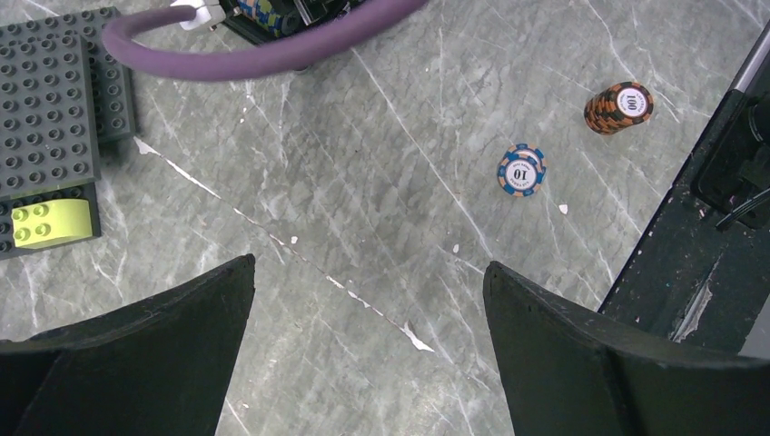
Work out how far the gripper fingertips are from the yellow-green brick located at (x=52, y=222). Around 30.7 cm
